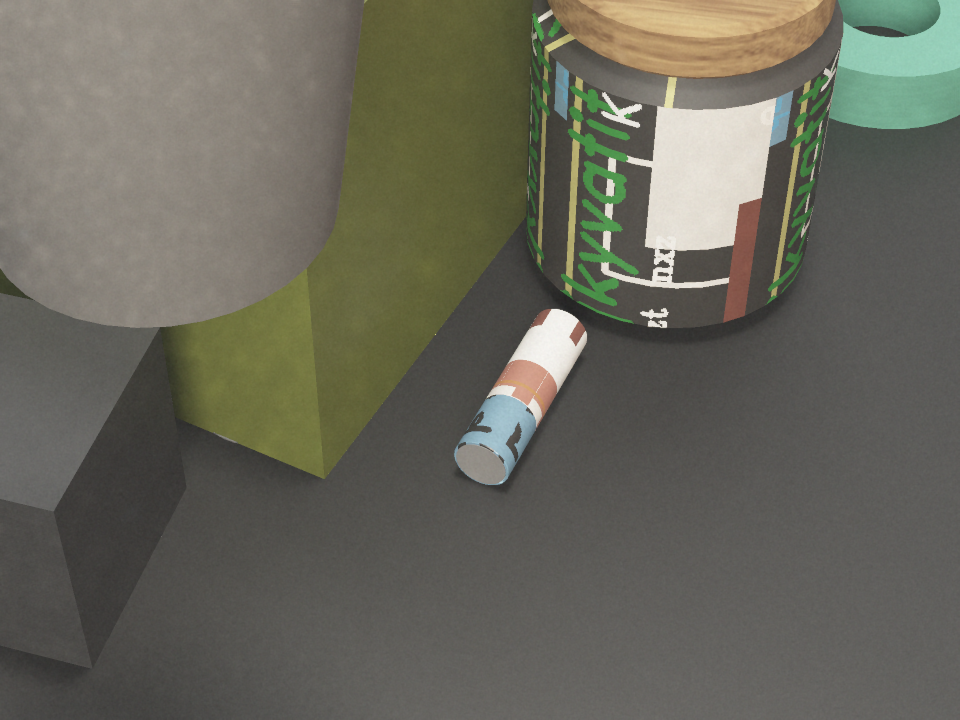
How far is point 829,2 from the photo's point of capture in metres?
0.44

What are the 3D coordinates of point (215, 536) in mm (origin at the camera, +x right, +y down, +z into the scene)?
(-62, 41, 443)

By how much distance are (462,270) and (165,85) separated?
0.26 metres

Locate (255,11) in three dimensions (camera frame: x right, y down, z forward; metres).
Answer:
(-0.027, -0.042, 0.230)

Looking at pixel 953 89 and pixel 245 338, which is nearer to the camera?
pixel 245 338

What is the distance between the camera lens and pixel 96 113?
9.24 inches

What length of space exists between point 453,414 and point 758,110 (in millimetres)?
106

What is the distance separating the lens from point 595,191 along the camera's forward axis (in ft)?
1.51

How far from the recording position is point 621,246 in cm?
46.8

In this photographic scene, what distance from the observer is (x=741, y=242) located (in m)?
0.47

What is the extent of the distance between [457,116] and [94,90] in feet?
0.74

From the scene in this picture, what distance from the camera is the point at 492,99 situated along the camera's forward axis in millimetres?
470

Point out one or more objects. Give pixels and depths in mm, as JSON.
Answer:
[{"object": "battery", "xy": [520, 397], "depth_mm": 456}]

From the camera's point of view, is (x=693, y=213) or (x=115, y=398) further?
(x=693, y=213)

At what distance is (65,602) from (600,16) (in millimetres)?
175

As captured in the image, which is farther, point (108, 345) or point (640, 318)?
point (640, 318)

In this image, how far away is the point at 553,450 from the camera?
46.2 cm

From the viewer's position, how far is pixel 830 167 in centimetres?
53.7
